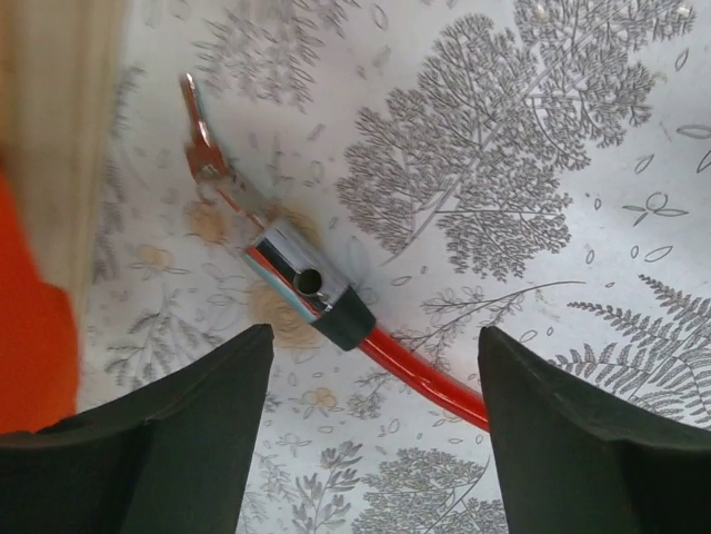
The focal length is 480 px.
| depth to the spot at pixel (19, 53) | 14.7 centimeters |
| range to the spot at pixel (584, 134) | 15.8 centimeters |
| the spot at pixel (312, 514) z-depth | 30.1 centimeters |
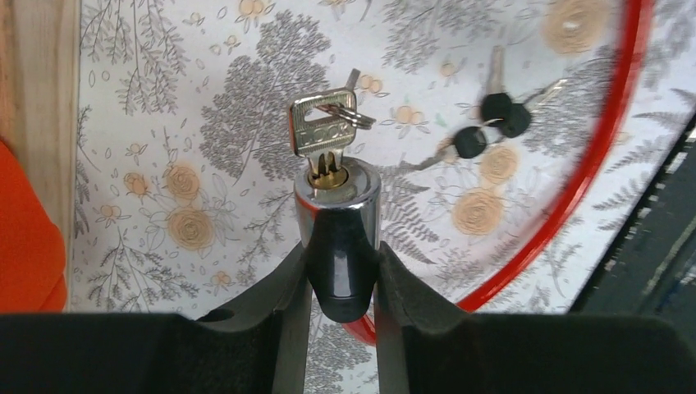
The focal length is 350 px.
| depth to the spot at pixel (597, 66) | 24.5 centimeters |
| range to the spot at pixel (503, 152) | 26.6 centimeters |
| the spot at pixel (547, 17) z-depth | 23.6 centimeters |
